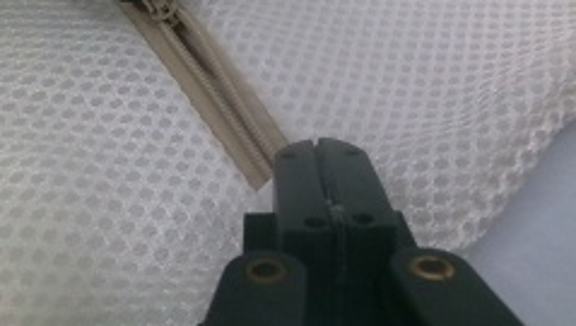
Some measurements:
the point at [360, 66] → the zipper slider @ [150, 1] length (millimeters): 50
camera depth of the point at [244, 105] (millimeters): 103
the point at [410, 56] → the point at [321, 32] length (millimeters): 22
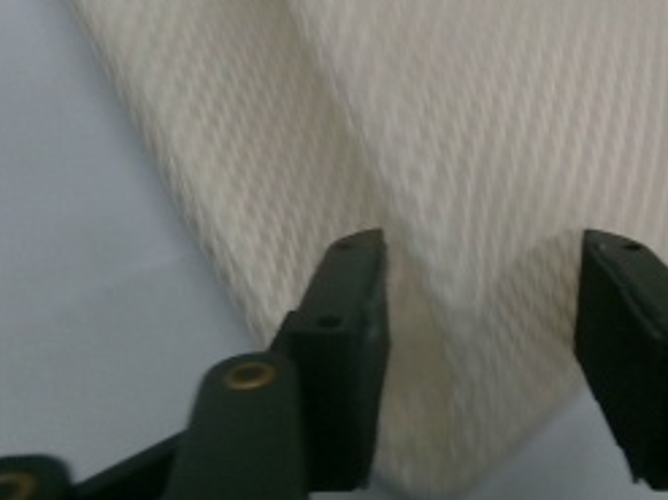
the point at [160, 66] → the cloth @ [463, 120] length (millimeters): 73
camera depth of the point at [9, 112] (millimeters): 149
the point at [480, 220] → the point at [128, 441] length (millimeters): 84
